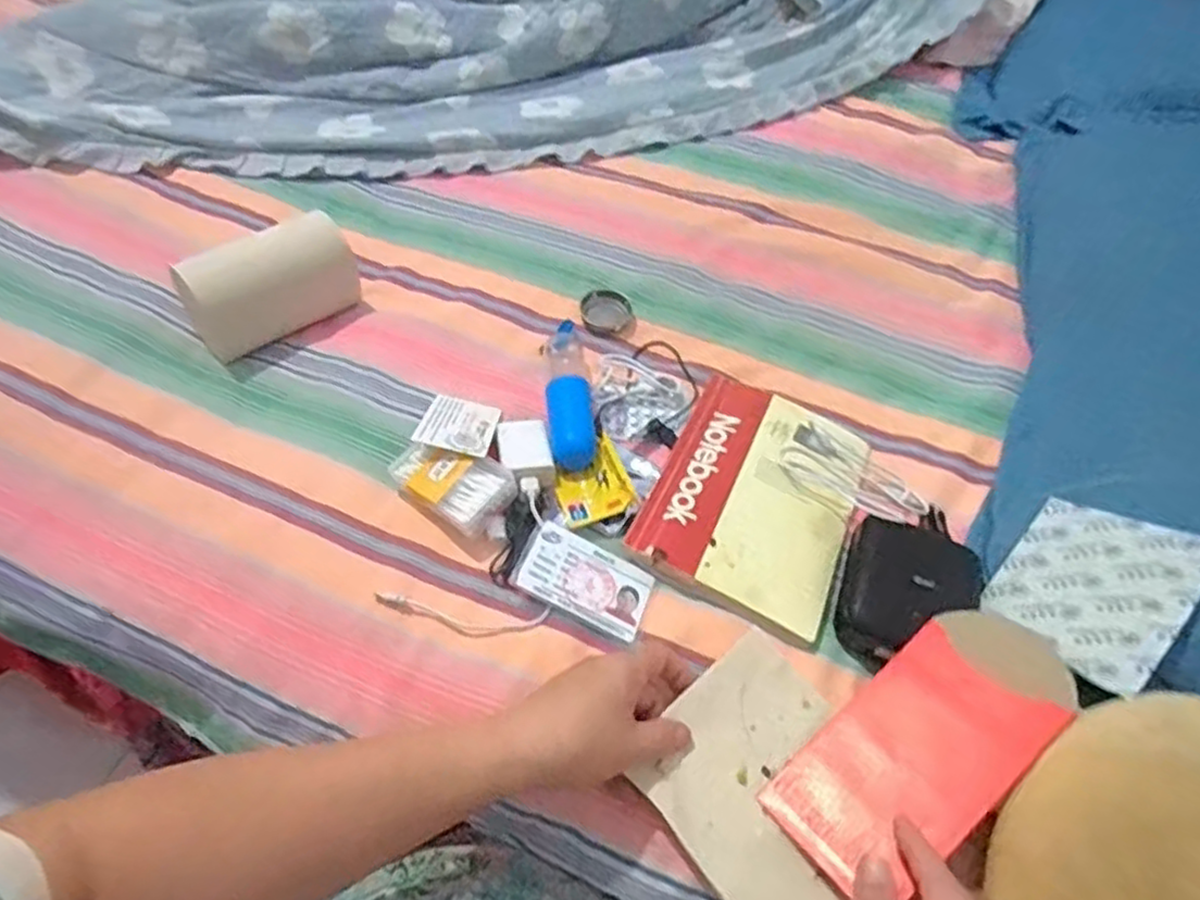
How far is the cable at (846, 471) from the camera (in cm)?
55.6
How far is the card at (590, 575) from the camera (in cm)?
48.8
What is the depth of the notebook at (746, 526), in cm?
54.1
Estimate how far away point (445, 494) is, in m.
0.506
